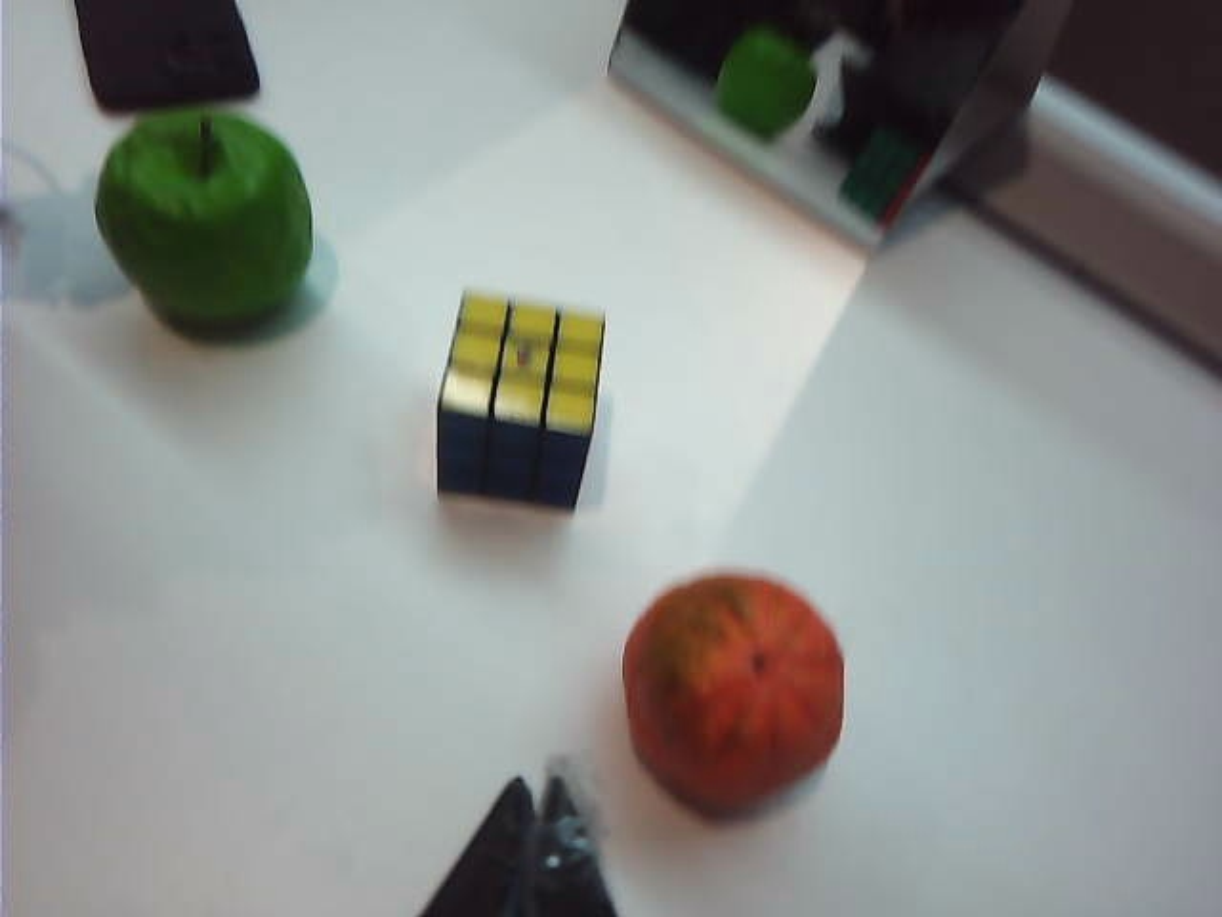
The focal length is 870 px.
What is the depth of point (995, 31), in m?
0.406
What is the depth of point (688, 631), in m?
0.270
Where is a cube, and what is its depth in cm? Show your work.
Location: (520, 386)
Opposite edges: (505, 496), (530, 303)
Size in pixels = sqrt((530 - 505)^2 + (496 - 303)^2) = 195 px
Actual size: about 7.7 cm
Depth = focal length * actual size / size in pixels = 870 * 7.7 / 195 = 34.4 cm
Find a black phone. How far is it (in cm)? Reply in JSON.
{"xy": [155, 52], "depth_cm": 45.4}
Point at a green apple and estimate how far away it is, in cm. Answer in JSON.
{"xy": [201, 209], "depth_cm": 32.5}
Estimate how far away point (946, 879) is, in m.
0.309
